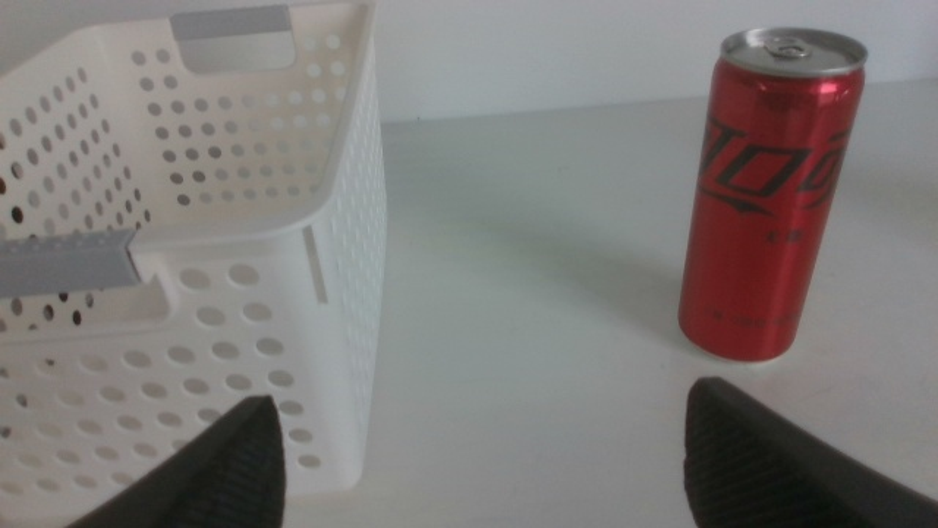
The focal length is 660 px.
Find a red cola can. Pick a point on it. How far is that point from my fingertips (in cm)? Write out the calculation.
Where the fingertips would meet: pixel (497, 425), depth ≈ 11.9 cm
Red cola can: pixel (786, 87), depth ≈ 24.1 cm
Forward = object depth − fingertip depth = 24.1 − 11.9 = 12.2 cm
Right of the fingertips ≈ 10.8 cm
Down from the fingertips ≈ -9.3 cm
Total distance = √(forward² + right² + down²) = √(12.2² + 10.8² + (-9.3)²) = 18.8 cm
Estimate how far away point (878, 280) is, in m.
0.368
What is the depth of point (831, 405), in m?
0.298
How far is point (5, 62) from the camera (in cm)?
55.8
